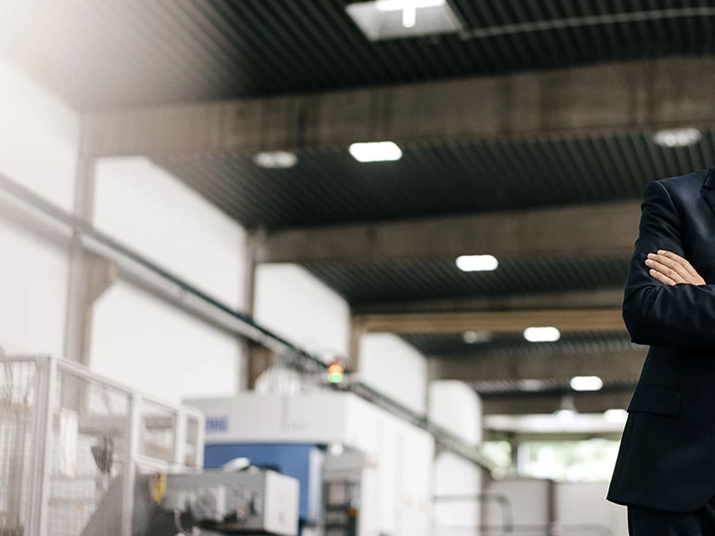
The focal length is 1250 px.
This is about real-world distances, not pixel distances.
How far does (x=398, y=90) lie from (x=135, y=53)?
1885mm

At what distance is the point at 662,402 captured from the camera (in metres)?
2.15

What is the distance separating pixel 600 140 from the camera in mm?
10158

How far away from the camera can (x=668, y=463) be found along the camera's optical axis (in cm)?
209

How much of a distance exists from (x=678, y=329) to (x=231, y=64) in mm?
7257

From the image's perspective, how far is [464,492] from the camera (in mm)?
21320

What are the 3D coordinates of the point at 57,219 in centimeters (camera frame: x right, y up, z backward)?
(-214, 35, -910)

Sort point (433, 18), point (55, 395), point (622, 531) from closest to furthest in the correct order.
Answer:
1. point (55, 395)
2. point (433, 18)
3. point (622, 531)

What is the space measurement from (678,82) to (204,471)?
13.6ft

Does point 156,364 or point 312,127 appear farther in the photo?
point 156,364

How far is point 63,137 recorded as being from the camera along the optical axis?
947 centimetres

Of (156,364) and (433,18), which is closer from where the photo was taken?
(433,18)

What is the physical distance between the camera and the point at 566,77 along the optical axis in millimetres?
8788

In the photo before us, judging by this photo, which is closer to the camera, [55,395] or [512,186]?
[55,395]

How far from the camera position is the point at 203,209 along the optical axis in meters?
12.1

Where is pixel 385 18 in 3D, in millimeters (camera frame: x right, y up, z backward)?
(180, 1616, -8097)

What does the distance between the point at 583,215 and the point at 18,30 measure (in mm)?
5608

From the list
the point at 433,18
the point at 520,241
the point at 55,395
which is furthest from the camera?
the point at 520,241

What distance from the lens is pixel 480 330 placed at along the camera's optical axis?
1568 cm

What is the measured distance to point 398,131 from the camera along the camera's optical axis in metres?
9.12

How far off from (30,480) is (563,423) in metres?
19.7

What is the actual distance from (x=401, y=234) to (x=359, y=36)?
433cm

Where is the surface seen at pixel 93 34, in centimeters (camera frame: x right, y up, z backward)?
(-178, 158, -858)
